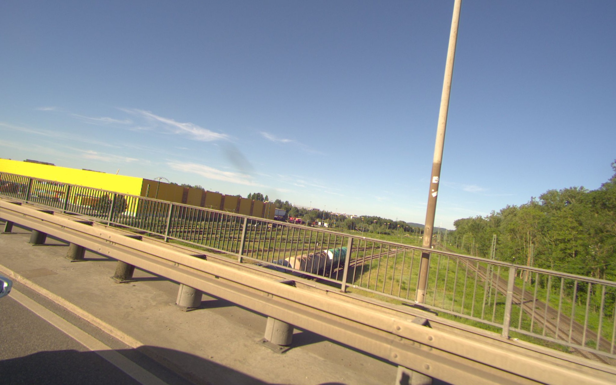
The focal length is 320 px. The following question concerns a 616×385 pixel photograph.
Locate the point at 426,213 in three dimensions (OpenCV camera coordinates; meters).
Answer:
(1.97, 0.20, 5.31)

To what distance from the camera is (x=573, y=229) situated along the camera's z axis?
255ft

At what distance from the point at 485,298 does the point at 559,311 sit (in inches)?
868

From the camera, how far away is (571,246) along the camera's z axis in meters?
76.8

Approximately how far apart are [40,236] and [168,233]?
8.94 ft

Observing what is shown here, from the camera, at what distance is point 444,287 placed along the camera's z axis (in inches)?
2345

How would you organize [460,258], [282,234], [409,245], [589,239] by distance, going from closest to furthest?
[460,258], [409,245], [282,234], [589,239]

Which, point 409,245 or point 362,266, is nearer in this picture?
point 409,245

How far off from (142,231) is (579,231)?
326 ft

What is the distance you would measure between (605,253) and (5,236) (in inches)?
3474

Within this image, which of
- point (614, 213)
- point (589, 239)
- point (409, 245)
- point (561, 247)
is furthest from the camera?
point (561, 247)

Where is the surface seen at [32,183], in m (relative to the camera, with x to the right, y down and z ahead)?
(-10.00, -0.61, 11.45)

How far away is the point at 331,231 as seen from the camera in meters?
5.82

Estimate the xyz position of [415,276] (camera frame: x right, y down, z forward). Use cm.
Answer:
(2274, 1554, 6770)

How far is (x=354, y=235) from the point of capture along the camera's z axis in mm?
5650

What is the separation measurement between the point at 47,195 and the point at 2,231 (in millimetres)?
5325

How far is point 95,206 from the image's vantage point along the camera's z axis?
9.57 metres

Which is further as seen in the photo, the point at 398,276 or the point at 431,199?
the point at 398,276

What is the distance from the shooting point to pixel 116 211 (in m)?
9.21

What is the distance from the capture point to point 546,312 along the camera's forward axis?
54.2 meters

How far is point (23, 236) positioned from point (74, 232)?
2740 mm

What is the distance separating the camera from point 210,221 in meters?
7.49

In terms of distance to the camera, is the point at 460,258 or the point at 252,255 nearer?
the point at 460,258
